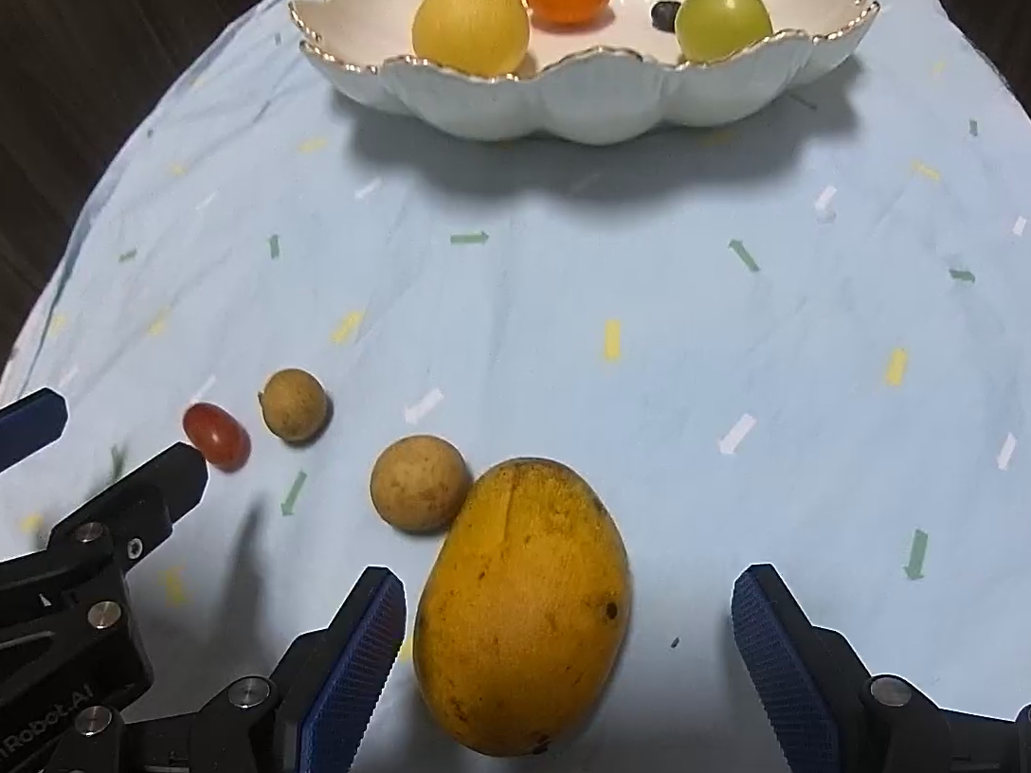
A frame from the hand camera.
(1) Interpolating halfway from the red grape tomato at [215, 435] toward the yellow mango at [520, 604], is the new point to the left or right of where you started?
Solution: Right.
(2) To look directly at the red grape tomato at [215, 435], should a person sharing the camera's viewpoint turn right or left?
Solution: Left.
